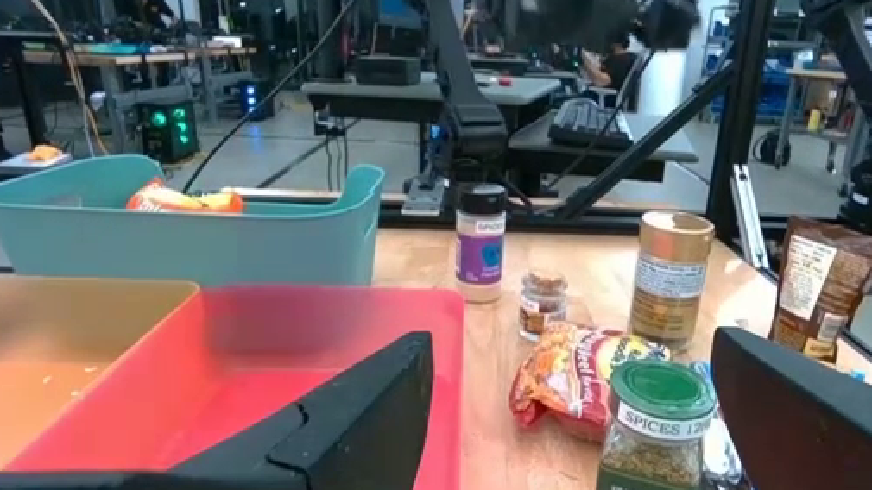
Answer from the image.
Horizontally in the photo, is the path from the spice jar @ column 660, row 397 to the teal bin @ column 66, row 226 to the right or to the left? left
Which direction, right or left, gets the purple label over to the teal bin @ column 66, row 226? left
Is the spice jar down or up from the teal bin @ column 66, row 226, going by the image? down
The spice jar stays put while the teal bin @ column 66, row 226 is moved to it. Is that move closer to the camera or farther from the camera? closer
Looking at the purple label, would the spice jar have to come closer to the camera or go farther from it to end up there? farther
